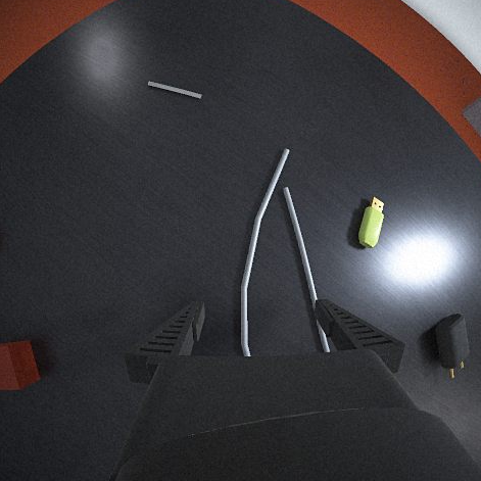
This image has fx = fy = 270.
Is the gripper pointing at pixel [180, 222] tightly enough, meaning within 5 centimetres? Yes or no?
no

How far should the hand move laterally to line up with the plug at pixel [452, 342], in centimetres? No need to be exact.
19 centimetres to the right, approximately.

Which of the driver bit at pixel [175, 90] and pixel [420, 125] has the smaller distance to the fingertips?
The driver bit at pixel [175, 90].

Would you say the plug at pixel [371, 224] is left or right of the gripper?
Right, as far as I can tell.

